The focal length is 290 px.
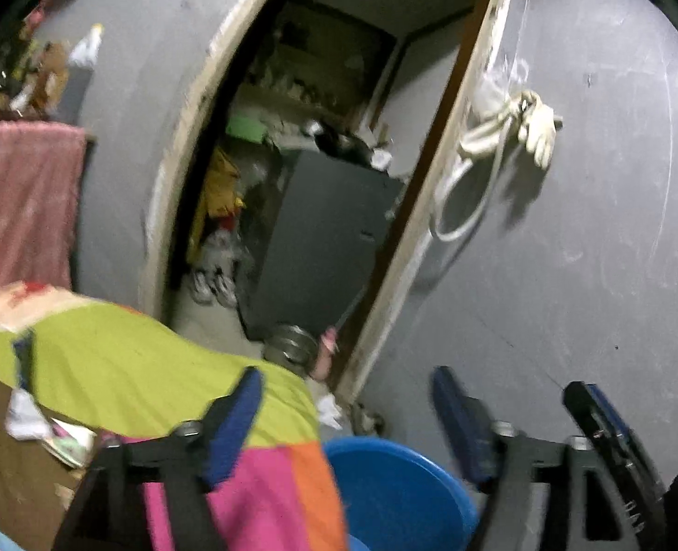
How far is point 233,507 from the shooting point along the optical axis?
148mm

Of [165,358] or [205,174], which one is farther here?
[205,174]

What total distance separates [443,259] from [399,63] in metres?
1.61

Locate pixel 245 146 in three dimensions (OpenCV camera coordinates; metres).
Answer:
(-0.589, -0.825, 1.609)

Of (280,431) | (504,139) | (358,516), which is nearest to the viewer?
(280,431)

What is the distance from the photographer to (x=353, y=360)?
99.8 cm

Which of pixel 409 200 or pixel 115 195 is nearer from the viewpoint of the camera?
pixel 115 195

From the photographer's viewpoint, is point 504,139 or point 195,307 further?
point 195,307

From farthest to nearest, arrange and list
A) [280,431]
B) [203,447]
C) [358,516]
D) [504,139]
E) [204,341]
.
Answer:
[204,341], [504,139], [358,516], [280,431], [203,447]

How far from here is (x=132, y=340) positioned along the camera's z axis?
269mm

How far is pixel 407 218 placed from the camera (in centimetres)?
87.8

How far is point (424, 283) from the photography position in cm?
91.0

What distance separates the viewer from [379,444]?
39.1cm

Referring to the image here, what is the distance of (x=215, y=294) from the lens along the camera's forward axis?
144.3cm

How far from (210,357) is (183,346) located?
0.128 feet

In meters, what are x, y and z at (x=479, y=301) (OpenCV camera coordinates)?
(0.393, 0.067, 0.729)

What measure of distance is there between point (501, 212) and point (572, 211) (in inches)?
9.03

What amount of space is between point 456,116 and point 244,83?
143.7 cm

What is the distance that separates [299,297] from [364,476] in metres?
0.87

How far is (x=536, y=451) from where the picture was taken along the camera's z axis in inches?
2.25

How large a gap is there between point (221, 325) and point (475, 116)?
1.33 metres

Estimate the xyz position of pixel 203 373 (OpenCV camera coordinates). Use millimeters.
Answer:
(-148, 103, 270)

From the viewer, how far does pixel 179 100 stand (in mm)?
493
